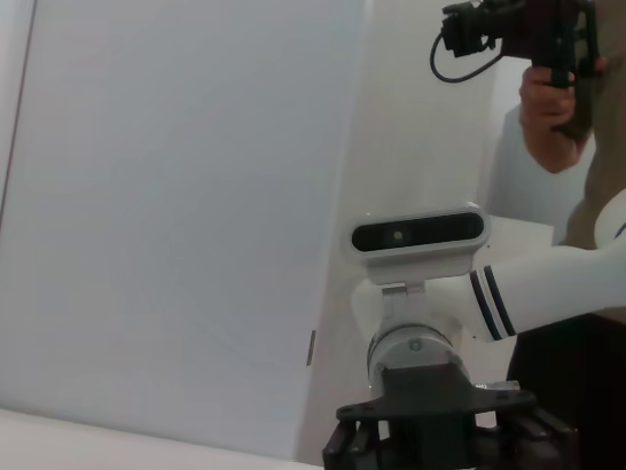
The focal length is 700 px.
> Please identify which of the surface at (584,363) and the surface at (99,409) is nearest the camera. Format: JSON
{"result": "surface at (99,409)"}
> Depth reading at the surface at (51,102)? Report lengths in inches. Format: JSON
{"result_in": 31.9}
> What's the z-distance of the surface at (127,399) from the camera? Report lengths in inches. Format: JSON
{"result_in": 32.4}
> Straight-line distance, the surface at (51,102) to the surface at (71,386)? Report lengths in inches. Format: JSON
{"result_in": 13.0}
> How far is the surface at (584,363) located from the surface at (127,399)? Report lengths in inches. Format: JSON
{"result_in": 26.4}
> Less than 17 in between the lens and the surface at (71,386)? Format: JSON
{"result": false}
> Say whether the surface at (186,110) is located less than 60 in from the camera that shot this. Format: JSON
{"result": true}
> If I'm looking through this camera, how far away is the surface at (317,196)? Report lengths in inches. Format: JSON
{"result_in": 31.6}
